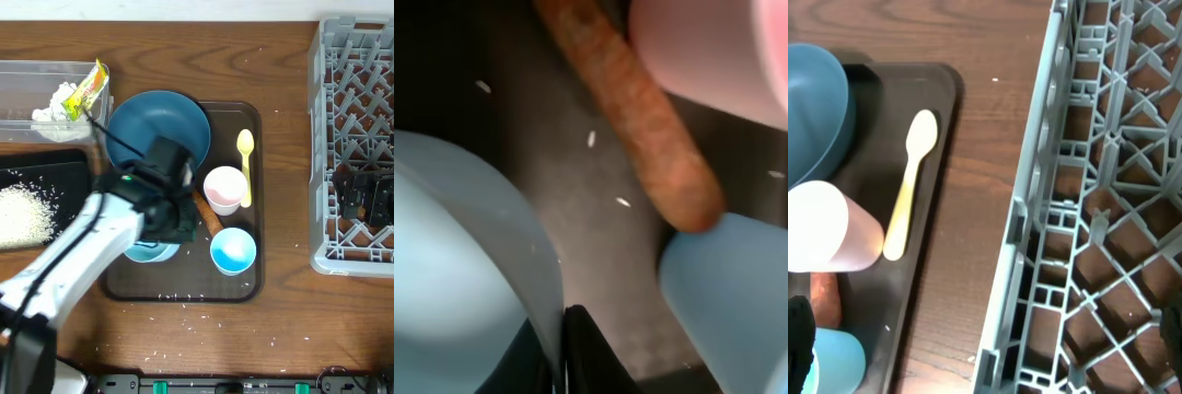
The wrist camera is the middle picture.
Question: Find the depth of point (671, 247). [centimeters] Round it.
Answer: Around 17 centimeters.

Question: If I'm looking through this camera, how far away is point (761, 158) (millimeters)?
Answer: It's about 185 millimeters away.

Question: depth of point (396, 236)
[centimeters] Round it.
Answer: Somewhere near 13 centimeters.

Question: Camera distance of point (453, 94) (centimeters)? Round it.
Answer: It's about 13 centimeters away.

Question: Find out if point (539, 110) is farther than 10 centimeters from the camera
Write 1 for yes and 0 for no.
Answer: 1

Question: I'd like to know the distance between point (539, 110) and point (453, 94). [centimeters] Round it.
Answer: They're about 3 centimeters apart.

